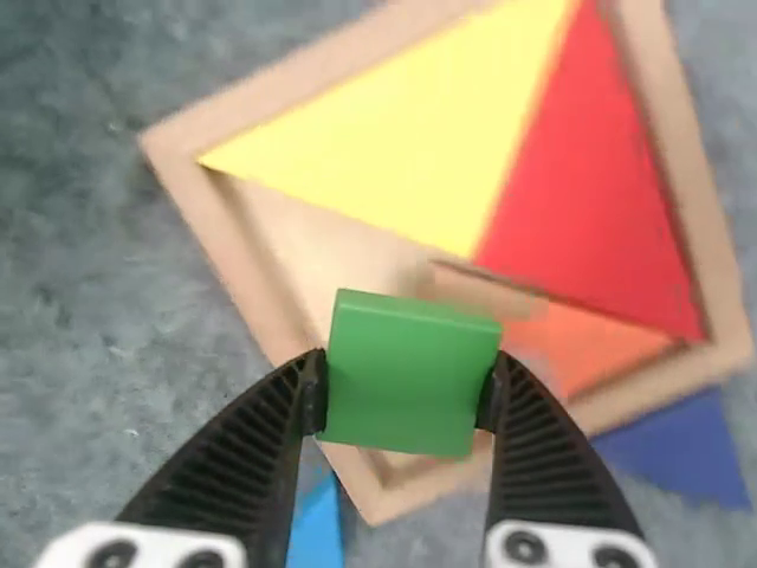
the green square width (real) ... 1.4 in
